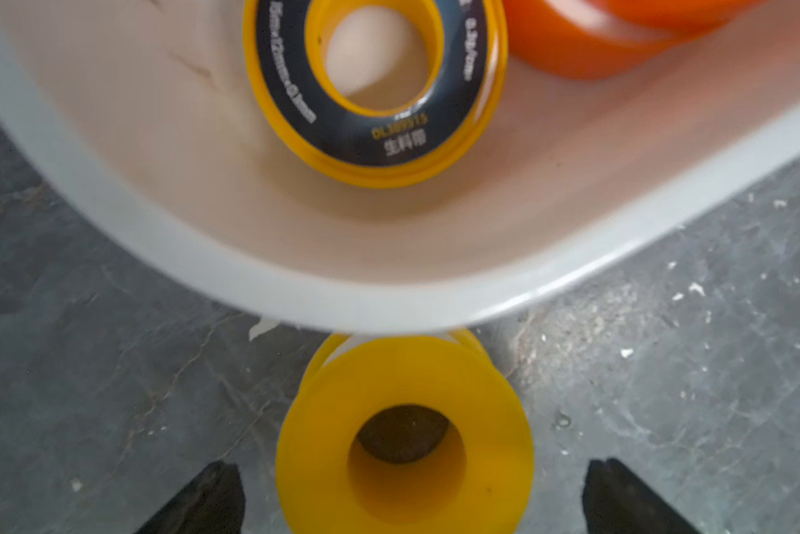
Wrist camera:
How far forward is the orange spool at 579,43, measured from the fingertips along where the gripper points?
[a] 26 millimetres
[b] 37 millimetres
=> b
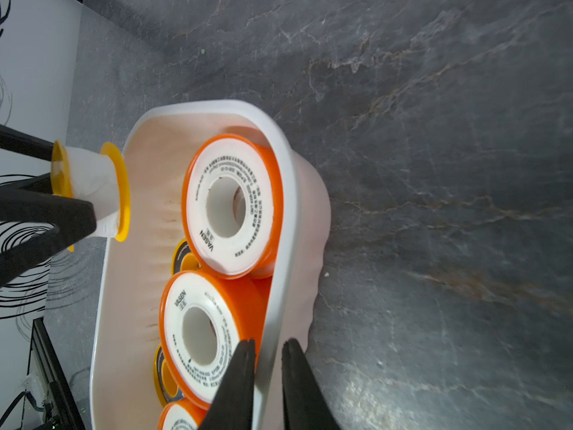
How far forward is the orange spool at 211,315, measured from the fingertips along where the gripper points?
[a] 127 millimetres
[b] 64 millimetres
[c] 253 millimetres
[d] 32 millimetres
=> d
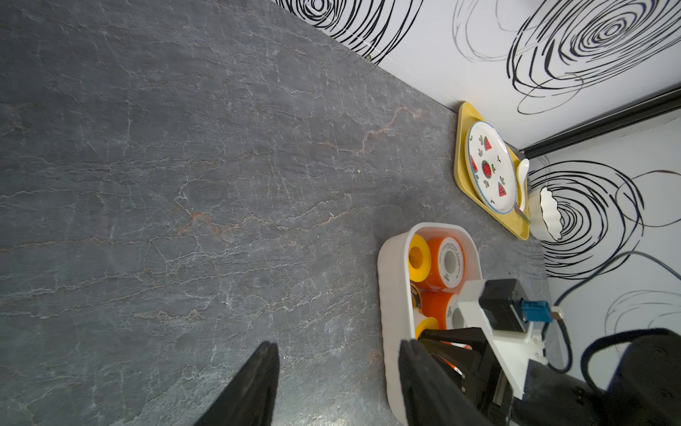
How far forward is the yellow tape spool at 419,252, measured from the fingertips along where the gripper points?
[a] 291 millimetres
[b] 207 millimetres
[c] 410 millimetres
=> b
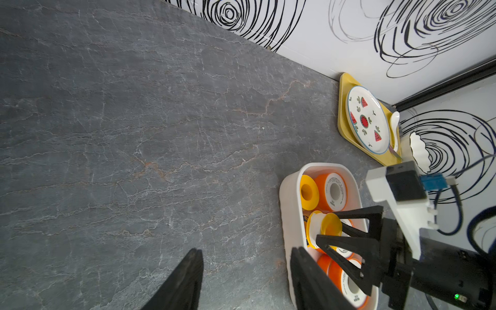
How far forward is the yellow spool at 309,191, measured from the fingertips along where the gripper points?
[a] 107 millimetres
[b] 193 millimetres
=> b
